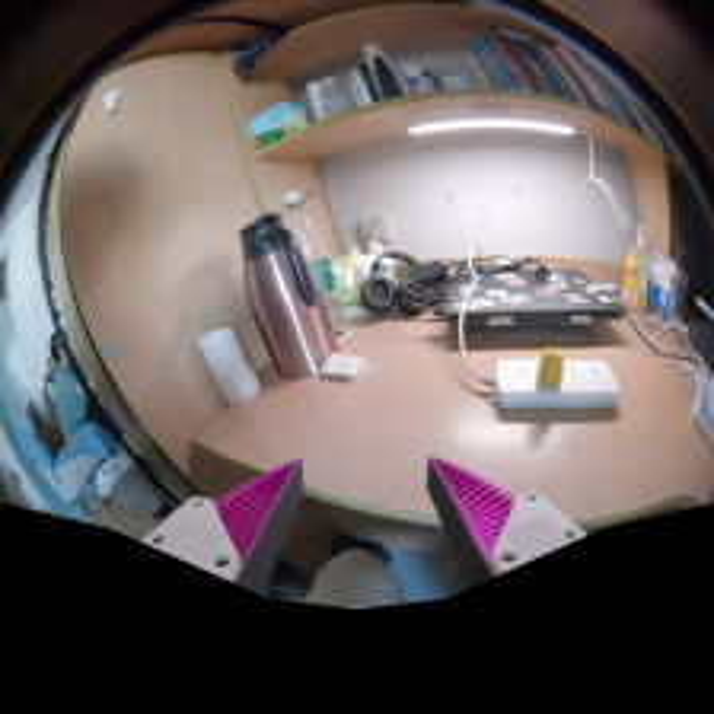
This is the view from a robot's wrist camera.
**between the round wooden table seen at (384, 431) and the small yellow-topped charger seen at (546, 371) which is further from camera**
I'd go with the round wooden table.

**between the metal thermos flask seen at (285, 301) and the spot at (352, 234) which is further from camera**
I'd go with the spot at (352, 234).

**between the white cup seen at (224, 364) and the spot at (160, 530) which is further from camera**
I'd go with the white cup seen at (224, 364).

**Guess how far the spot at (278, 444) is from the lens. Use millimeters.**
Looks like 352mm.

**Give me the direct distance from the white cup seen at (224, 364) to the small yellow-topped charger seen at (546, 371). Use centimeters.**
Roughly 46.7cm in a straight line.

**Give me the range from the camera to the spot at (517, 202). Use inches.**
Maybe 25.1in.

